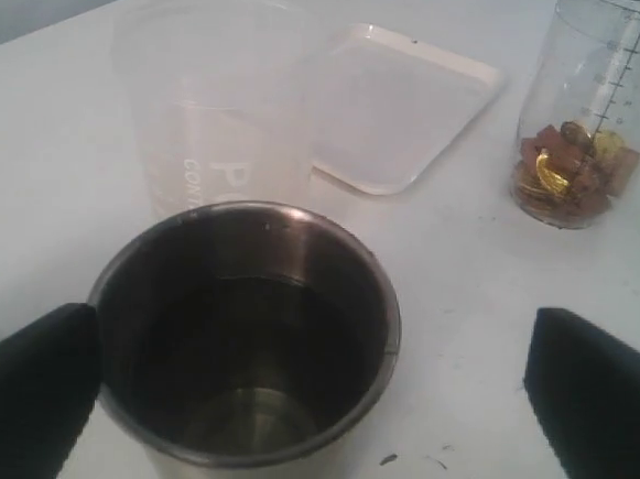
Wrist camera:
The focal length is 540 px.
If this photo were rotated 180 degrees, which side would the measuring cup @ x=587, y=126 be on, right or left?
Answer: left
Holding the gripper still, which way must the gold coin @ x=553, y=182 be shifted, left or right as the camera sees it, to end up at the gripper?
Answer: left
